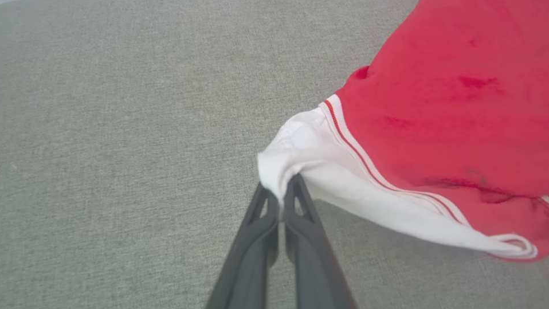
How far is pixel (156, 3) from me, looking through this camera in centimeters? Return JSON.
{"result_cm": 31.8}
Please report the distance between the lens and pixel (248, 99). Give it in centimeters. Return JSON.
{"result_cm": 23.4}
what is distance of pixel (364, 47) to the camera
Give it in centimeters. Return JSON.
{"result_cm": 26.5}
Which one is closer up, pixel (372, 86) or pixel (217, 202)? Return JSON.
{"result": "pixel (217, 202)"}
